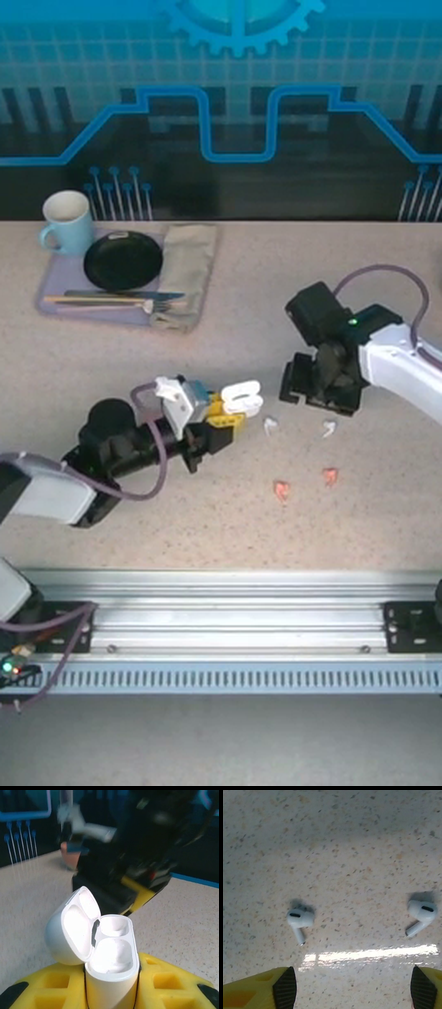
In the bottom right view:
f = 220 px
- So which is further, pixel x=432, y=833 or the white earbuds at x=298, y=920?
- The white earbuds at x=298, y=920.
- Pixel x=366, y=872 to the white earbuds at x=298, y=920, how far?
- 6.5 cm.
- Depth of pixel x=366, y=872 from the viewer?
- 16.2 cm.
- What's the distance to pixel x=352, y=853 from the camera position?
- 16.1 cm.
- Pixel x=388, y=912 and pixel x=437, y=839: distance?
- 6.4 cm.
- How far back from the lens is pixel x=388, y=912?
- 16.6 cm.
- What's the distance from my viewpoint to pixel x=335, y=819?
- 15.8 cm.
